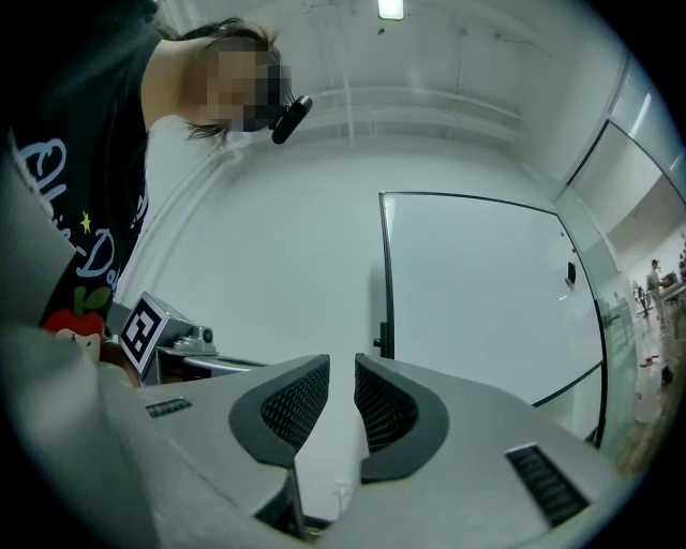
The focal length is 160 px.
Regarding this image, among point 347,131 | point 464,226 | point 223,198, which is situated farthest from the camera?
point 347,131

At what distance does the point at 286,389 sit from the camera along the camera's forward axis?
0.199 feet

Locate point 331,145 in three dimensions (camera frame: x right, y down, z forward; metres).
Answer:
(-0.150, -1.538, 1.613)

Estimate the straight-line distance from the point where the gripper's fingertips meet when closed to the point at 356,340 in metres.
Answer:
0.648

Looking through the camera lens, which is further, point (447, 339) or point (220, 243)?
point (220, 243)

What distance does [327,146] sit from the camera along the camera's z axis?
63.27 inches

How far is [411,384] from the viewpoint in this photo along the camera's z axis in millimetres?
65

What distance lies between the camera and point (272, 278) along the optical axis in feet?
2.960

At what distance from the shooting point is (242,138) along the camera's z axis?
1.191 meters

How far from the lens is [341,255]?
0.907m

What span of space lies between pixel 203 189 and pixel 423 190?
2.003m

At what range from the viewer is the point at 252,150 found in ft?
6.049

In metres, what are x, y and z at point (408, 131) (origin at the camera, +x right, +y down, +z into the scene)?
(0.839, -1.878, 1.618)

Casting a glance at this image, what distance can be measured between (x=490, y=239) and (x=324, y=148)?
6.226ft

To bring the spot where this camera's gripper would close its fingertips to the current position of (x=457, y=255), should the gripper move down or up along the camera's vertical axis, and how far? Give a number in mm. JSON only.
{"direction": "up", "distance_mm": 121}

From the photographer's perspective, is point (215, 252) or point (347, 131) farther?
point (347, 131)

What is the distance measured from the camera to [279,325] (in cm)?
78.0

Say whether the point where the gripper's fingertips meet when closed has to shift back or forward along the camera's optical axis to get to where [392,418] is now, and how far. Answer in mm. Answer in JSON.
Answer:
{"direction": "back", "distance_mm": 44}

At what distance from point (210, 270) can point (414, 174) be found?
5.926ft

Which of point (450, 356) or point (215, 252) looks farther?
point (215, 252)

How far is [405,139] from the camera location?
5.100 ft

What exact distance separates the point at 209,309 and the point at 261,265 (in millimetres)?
460

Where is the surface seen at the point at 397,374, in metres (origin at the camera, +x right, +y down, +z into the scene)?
(0.027, 0.052, 0.075)

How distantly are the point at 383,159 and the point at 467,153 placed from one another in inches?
44.41

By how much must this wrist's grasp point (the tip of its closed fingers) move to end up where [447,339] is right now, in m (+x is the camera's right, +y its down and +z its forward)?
(0.291, 0.124, 0.281)

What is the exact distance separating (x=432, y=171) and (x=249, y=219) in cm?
164.6

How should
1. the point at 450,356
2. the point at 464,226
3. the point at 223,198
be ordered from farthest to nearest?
the point at 223,198
the point at 464,226
the point at 450,356
